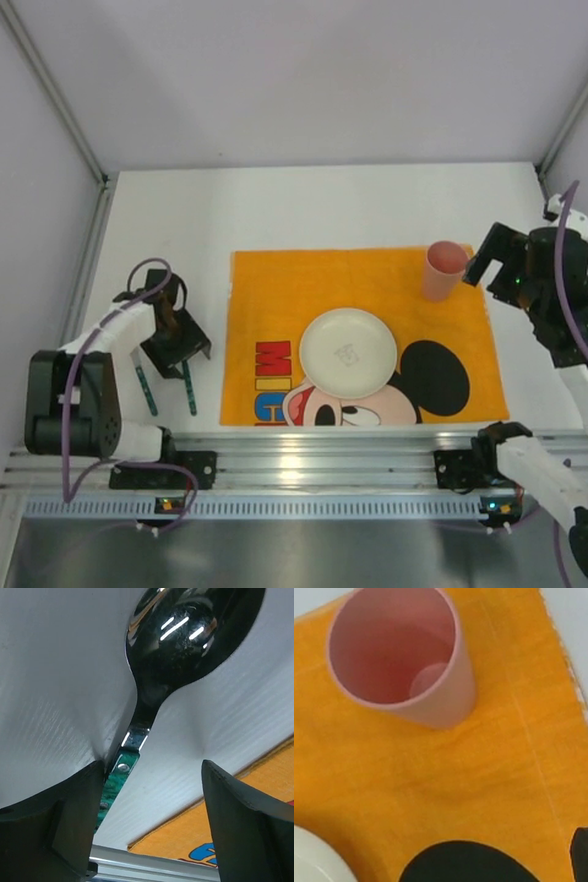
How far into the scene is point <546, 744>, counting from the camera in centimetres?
39.8 cm.
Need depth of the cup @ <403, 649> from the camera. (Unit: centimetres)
The camera is 39.2 cm from the cup @ <403, 649>.
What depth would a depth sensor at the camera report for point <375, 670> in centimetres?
It's 37.3 cm away.
